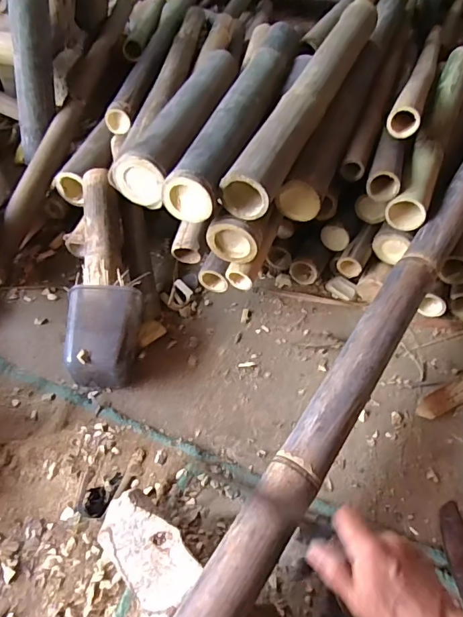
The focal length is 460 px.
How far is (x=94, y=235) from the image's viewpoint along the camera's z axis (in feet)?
2.543

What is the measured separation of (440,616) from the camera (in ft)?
1.381

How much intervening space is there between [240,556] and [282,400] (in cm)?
28.2

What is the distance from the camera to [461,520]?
24.29 inches

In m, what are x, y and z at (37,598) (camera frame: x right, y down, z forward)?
(-0.222, 0.333, 0.529)

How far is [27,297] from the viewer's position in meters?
0.812

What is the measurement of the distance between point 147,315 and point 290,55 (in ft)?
1.978

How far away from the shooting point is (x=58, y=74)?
3.615 ft

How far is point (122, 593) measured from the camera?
0.536 meters

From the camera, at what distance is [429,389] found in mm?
742

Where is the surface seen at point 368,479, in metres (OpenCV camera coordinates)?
(0.192, 0.241, 0.648)

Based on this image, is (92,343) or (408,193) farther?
(408,193)

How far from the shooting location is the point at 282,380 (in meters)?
0.746

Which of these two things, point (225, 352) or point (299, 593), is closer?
point (299, 593)

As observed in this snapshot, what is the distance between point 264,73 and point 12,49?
51.4cm

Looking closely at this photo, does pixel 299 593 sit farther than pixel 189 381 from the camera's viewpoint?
No

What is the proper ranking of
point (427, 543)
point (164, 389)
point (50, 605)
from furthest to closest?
point (164, 389), point (427, 543), point (50, 605)

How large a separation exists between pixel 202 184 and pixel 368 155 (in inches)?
13.03

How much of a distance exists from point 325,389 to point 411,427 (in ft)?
0.673

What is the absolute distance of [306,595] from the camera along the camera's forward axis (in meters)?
0.548

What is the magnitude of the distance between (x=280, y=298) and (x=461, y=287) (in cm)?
31.8

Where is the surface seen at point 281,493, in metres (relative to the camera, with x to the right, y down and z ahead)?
(0.055, 0.203, 0.506)

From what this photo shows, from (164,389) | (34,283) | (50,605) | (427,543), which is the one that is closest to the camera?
(50,605)
